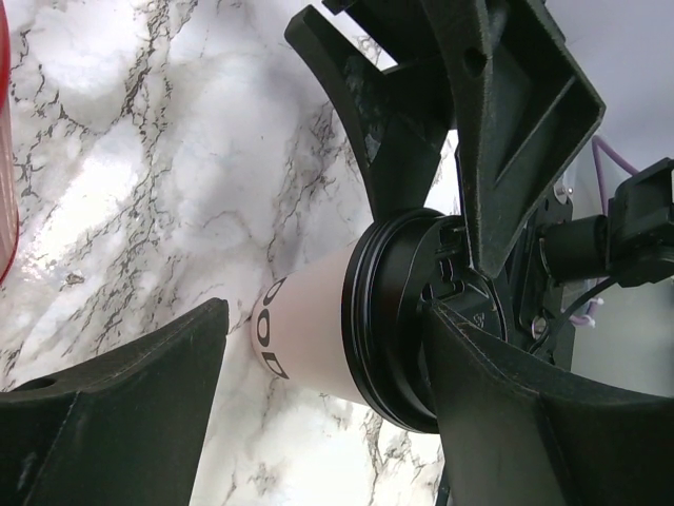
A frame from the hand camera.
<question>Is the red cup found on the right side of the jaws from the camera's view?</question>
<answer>no</answer>
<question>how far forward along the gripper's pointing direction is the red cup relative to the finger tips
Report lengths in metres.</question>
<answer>0.053 meters</answer>
